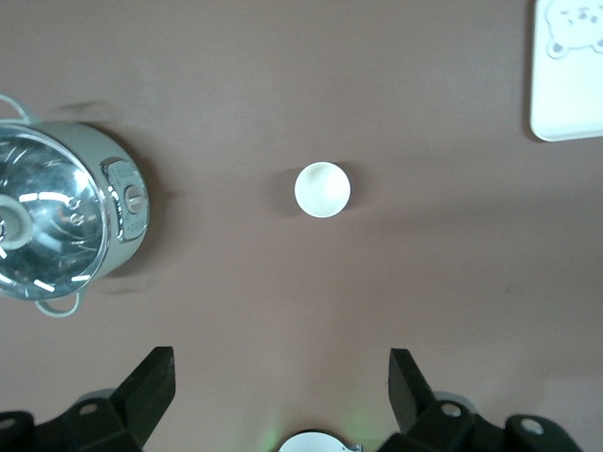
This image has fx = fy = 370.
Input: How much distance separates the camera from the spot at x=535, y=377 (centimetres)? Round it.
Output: The camera is 66 centimetres from the spot at x=535, y=377.
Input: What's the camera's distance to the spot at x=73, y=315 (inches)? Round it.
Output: Maybe 26 inches.
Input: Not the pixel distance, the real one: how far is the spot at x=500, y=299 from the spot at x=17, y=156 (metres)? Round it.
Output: I'd say 0.78 metres.
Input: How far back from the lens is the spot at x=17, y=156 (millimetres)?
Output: The spot at x=17, y=156 sits about 503 millimetres away.
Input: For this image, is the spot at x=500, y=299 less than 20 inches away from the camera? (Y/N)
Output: N
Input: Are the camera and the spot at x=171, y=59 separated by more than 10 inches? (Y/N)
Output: Y
